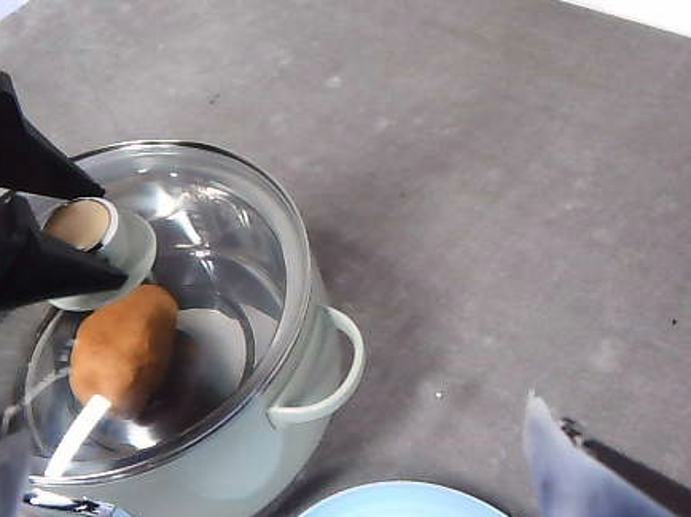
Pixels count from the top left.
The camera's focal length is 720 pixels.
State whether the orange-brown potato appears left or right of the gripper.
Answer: Left.
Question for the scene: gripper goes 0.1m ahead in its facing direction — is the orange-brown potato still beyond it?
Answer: Yes.
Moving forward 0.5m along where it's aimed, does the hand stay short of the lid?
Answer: No.
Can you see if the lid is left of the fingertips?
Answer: Yes.
